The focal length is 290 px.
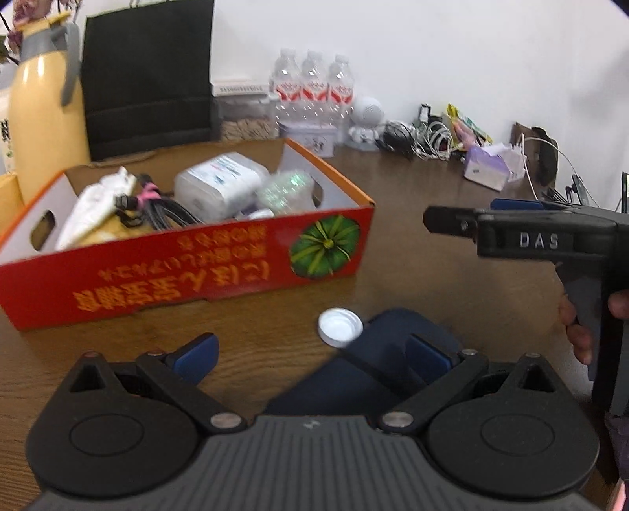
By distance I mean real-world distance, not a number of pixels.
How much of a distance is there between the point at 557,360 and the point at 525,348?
41 mm

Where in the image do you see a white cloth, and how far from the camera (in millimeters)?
(92, 204), 186 millimeters

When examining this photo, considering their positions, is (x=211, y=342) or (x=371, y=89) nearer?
(x=211, y=342)

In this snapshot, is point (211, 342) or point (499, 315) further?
point (499, 315)

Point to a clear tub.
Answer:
(218,185)

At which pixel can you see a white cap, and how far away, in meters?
(340, 327), 0.198 meters

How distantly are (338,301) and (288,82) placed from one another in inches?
20.07

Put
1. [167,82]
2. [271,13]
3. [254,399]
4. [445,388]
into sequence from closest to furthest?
[445,388] < [254,399] < [167,82] < [271,13]

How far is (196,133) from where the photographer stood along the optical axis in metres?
0.467

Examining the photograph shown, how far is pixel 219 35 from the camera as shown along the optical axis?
452 mm

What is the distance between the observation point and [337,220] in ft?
0.701

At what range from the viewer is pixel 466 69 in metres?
0.667

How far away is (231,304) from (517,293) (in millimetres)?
289

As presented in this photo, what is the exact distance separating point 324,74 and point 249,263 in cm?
55.9

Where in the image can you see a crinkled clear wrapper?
(289, 189)

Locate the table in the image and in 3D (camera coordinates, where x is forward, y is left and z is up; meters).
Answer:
[413,252], at (0.307, -0.109, 0.011)

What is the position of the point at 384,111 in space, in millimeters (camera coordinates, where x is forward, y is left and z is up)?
(627, -171, 363)

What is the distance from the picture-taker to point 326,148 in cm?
56.0

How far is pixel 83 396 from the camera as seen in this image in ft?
0.178

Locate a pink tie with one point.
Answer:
(150,193)

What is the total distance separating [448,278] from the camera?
0.275m

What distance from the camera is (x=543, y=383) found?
66 millimetres

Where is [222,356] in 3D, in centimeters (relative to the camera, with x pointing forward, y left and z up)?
(17.9, 5.9, -6.1)
